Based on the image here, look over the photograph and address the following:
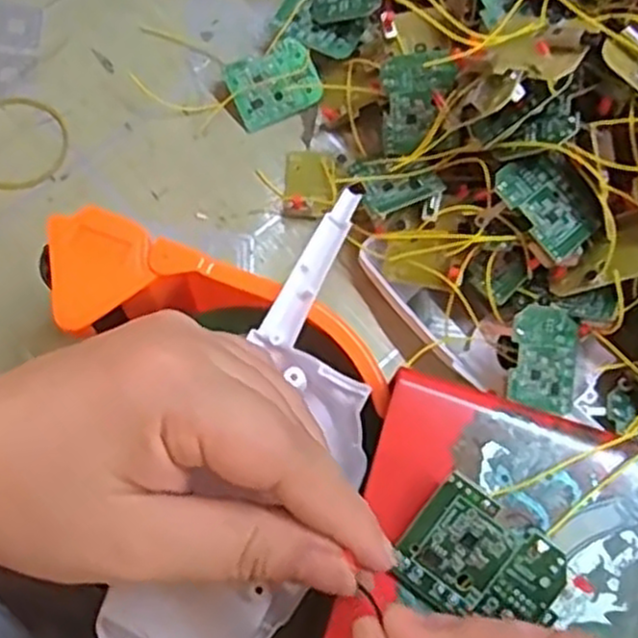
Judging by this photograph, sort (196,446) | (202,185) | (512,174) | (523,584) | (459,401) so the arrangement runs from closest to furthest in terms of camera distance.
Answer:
(196,446) < (523,584) < (459,401) < (512,174) < (202,185)

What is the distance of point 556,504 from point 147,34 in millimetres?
294

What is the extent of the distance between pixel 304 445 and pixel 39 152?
0.785ft

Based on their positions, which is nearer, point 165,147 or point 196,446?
point 196,446

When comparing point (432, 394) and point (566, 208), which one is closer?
point (432, 394)

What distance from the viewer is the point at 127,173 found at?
0.355 meters

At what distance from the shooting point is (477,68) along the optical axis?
1.000 ft

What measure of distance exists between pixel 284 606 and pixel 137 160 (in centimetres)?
21.8

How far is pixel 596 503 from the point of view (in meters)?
0.234

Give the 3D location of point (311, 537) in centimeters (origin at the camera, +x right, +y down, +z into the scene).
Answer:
(-0.2, 5.4, 18.9)

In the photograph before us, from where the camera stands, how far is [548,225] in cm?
30.5

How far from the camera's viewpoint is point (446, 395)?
24.4 centimetres

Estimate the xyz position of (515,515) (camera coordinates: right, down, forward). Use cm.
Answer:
(5.8, 5.8, 23.1)

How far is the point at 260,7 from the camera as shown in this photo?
388 mm

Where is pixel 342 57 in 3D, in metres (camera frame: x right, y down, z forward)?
(0.011, -0.127, 0.367)

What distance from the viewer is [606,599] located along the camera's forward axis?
226mm

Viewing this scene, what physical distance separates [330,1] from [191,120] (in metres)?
0.088

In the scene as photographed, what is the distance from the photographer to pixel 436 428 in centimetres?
23.9

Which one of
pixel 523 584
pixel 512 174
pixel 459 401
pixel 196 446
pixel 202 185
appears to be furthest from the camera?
pixel 202 185

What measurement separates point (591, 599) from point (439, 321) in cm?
14.5

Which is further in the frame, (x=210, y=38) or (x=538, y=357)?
(x=210, y=38)

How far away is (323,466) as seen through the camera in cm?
18.8

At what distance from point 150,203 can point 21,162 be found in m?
0.065
